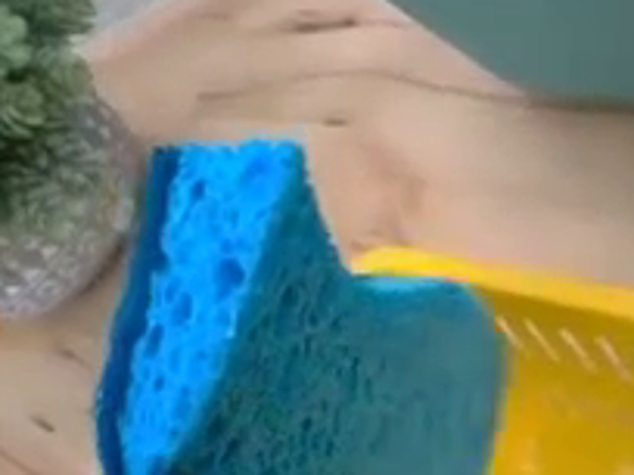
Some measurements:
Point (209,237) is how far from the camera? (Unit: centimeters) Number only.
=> 11.5
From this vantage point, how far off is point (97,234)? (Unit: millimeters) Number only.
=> 346
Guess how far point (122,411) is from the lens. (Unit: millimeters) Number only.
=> 110
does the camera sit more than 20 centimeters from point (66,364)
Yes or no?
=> yes
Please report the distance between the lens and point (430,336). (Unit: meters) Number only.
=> 0.154
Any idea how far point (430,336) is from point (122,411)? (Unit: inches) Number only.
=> 2.2
